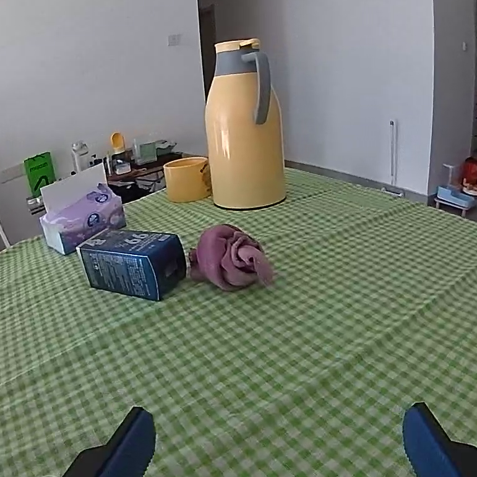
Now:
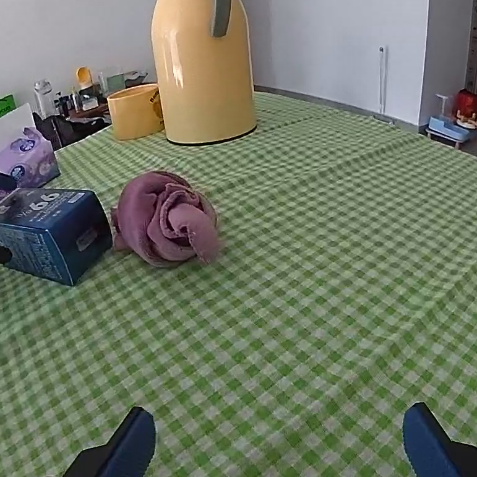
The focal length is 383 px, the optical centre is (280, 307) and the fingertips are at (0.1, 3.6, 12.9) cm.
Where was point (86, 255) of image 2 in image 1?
[168, 281]
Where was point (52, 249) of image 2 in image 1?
[147, 271]
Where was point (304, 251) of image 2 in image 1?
[329, 283]
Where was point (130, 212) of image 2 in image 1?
[208, 249]
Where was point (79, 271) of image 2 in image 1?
[162, 292]
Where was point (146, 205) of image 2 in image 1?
[220, 245]
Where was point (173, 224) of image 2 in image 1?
[242, 257]
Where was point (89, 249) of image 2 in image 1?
[171, 276]
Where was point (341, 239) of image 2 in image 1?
[354, 275]
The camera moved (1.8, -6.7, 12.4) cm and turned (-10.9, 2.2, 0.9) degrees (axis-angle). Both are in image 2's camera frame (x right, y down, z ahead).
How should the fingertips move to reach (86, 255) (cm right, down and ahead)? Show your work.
In image 1: (168, 281)
Lens distortion: too large to triangulate
Depth: about 29.6 cm
Right of the camera: about -16.6 cm
Down from the camera: about -4.4 cm
From the fingertips = (right, down, depth) - fingertips = (-16.6, -4.4, 29.6) - (0.1, 3.6, 12.9) = (-16.7, -8.0, 16.7) cm
Would closing now pinch that exact spot? no
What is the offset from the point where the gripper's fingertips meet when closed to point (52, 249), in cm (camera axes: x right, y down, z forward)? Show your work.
In image 1: (147, 271)
Lens distortion: too large to triangulate
Depth: about 26.5 cm
Right of the camera: about -18.3 cm
Down from the camera: about -4.7 cm
From the fingertips = (right, down, depth) - fingertips = (-18.3, -4.7, 26.5) - (0.1, 3.6, 12.9) = (-18.4, -8.3, 13.6) cm
Would closing now pinch that exact spot? no
